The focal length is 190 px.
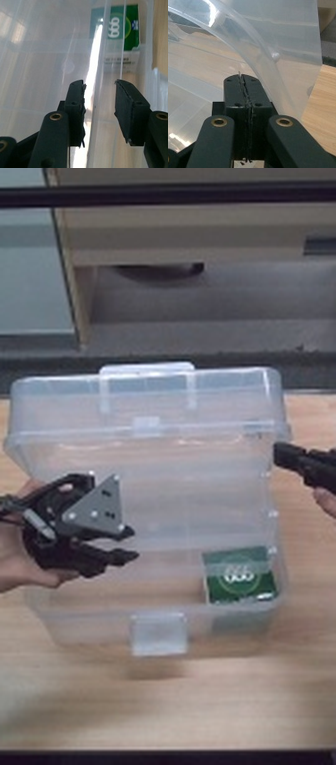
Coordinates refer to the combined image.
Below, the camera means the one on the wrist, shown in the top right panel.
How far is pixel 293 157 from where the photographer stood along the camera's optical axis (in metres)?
0.057

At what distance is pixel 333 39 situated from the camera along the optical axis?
5.241 feet

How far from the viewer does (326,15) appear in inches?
66.12

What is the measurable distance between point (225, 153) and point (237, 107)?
2.8 cm

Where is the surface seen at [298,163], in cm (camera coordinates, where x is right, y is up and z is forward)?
(1.2, -2.2, 5.5)

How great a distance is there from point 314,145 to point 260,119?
2.6cm

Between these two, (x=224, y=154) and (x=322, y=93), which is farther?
(x=322, y=93)

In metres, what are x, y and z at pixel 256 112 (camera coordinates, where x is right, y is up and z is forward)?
(0.001, -0.012, 0.083)

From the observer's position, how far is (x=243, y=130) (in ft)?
0.278

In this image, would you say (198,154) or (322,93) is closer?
(198,154)

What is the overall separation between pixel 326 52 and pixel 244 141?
152.4 centimetres

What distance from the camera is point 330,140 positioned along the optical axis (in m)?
0.323

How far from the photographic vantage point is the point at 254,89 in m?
0.104

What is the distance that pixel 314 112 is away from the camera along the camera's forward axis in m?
0.366

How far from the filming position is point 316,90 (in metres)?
0.406
